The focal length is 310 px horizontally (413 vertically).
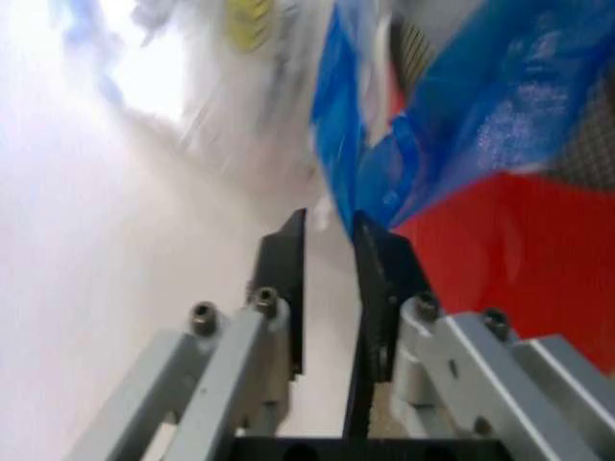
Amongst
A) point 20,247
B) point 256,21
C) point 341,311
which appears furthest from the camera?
point 341,311

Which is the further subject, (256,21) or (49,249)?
(256,21)

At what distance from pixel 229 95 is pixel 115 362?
23.3 centimetres

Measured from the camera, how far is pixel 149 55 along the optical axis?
1.001ft

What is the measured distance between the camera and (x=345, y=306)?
0.490m

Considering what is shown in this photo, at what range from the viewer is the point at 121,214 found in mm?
316

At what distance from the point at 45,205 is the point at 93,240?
4.4 centimetres

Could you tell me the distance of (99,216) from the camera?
30.5 cm

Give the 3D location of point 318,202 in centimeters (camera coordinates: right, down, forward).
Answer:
(1.4, -2.9, 37.9)

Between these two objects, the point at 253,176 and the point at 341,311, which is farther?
the point at 341,311

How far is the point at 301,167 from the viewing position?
37.2cm

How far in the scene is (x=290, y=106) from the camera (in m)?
0.374

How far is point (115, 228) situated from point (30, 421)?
0.456 ft

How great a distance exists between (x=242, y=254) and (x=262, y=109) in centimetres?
13.4

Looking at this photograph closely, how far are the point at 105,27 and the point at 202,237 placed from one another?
17.9 centimetres

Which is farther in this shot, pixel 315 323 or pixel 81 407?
pixel 315 323

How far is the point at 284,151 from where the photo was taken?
1.196 ft

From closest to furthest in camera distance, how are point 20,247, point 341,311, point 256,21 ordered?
point 20,247 < point 256,21 < point 341,311

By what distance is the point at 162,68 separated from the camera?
0.309 meters

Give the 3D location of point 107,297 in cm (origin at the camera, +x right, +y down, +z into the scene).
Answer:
(-19.6, 4.6, 30.3)

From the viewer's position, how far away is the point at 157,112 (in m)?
0.307

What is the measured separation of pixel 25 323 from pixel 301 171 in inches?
11.08

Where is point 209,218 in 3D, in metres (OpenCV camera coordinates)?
(-0.115, -0.014, 0.370)
